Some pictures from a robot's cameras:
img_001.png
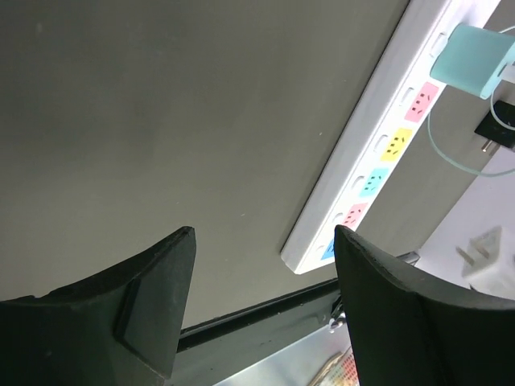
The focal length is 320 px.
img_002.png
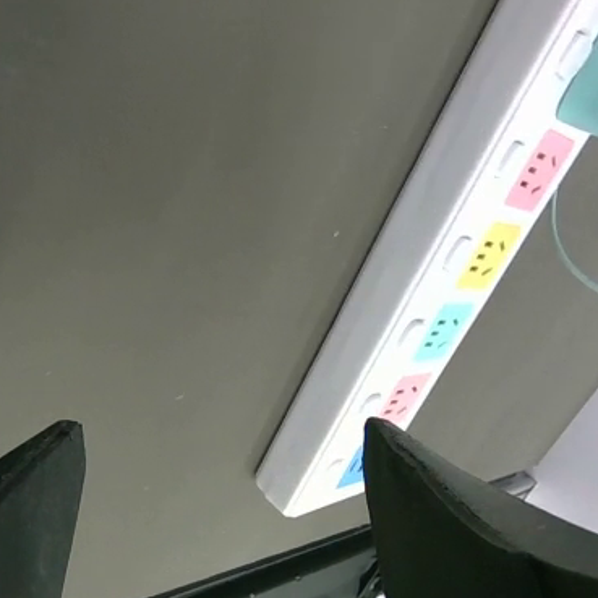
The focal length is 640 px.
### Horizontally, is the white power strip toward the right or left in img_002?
Right

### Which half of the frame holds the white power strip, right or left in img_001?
Right

